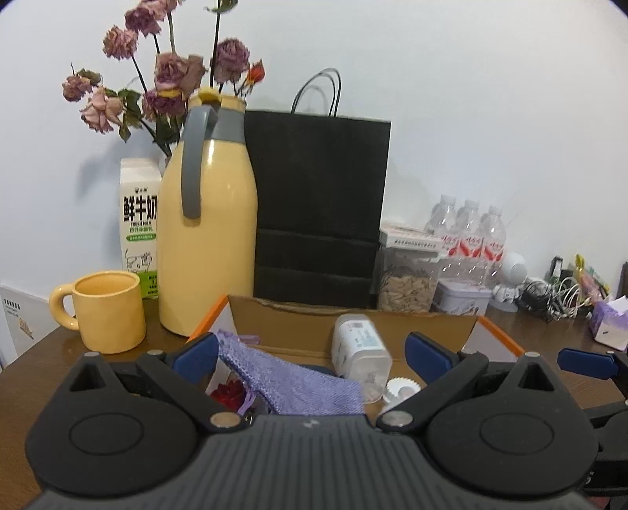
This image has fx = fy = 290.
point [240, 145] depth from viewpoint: 345 millimeters
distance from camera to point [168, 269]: 333 millimeters
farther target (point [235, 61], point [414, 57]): point [414, 57]
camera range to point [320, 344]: 343 millimeters
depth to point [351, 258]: 475 millimeters
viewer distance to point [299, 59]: 492 millimeters
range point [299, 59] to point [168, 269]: 476 millimeters
